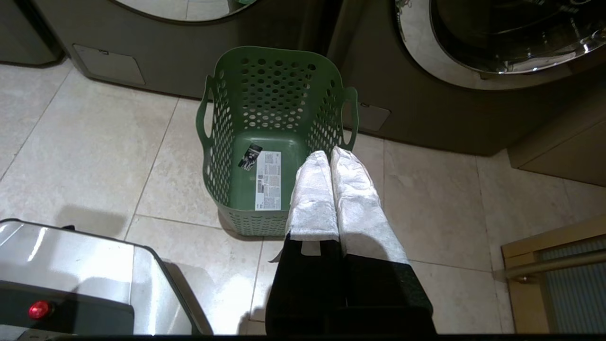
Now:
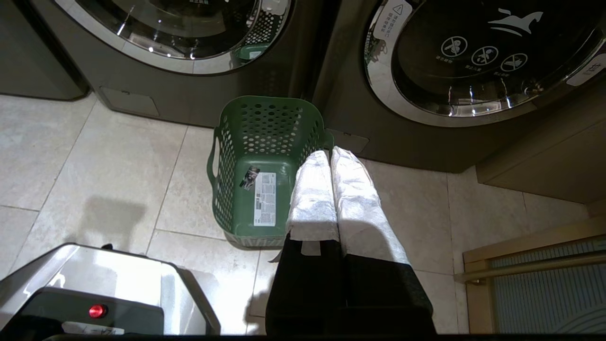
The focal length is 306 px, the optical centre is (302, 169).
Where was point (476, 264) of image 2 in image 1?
[519, 258]
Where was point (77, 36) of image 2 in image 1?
out of view
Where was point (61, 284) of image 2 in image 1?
out of view
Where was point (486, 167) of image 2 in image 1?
[522, 148]
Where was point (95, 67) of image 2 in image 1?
[65, 16]
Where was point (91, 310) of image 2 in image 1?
[32, 309]
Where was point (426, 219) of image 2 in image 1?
[456, 206]
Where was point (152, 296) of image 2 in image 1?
[120, 290]
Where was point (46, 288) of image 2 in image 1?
out of view
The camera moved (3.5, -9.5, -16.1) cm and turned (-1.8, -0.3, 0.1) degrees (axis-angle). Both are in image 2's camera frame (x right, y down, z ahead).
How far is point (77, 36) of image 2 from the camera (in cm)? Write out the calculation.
Same point in image 1: out of view, so can't triangulate
Depth ≈ 77.2 cm
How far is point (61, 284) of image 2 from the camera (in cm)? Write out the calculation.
Same point in image 1: out of view, so can't triangulate
Depth ≈ 63.4 cm
